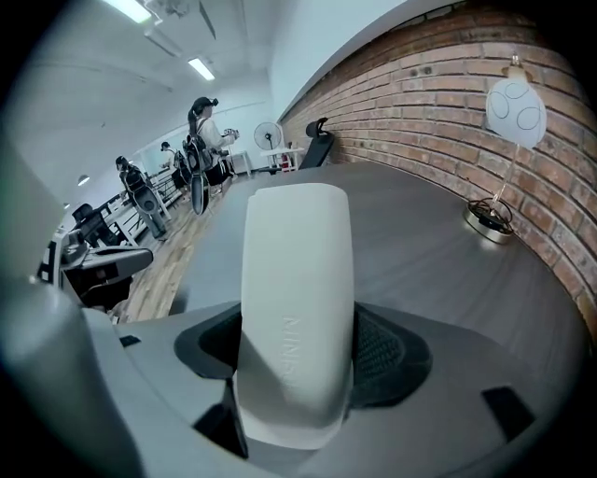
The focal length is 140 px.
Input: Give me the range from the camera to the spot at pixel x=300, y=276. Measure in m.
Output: Approximately 0.065 m
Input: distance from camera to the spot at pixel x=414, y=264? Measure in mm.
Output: Approximately 171 mm
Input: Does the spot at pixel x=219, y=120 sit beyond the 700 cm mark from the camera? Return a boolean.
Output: False
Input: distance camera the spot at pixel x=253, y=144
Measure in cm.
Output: Approximately 379.3 cm
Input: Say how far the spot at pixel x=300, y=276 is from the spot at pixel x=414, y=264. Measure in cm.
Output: Approximately 19.9 cm
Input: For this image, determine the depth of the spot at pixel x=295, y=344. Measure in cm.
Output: Approximately 6.1 cm
